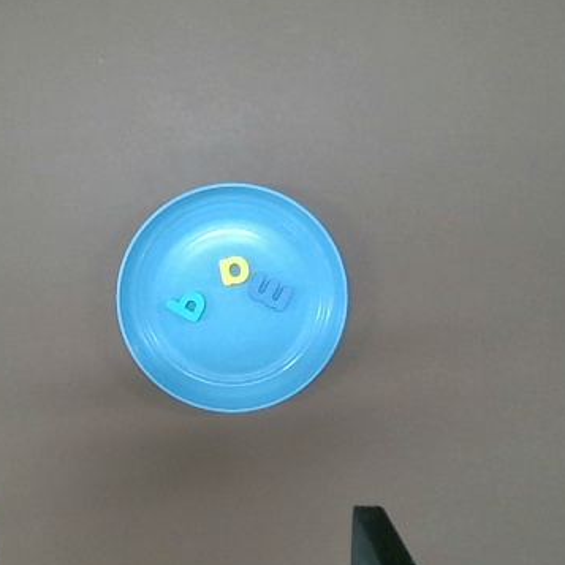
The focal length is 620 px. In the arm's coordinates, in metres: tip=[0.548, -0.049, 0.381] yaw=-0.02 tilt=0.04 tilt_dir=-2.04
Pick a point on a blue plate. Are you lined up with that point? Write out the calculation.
Blue plate: at (176, 361)
Going straight down, the gripper lands at: (209, 303)
Error right in the image ≈ -0.030 m
Error up in the image ≈ -0.051 m
Image right, in the arm's axes = (cos(yaw), sin(yaw)) = (cos(-0.02), sin(-0.02)) = (1.000, -0.020)
Image up, in the arm's axes = (-sin(yaw), cos(yaw)) = (0.020, 1.000)
Move = error right * image right + error up * image up = -0.030 * (1.000, -0.020) + (-0.051) * (0.020, 1.000) = (-0.031, -0.050) m
New position = tip + move = (0.548, -0.049) + (-0.031, -0.050) = (0.517, -0.099) m
Length of the move = sqrt((-0.031)^2 + (-0.050)^2) = 0.059 m
Lined up (within 0.02 m)? 0.059 >= 0.02, so no
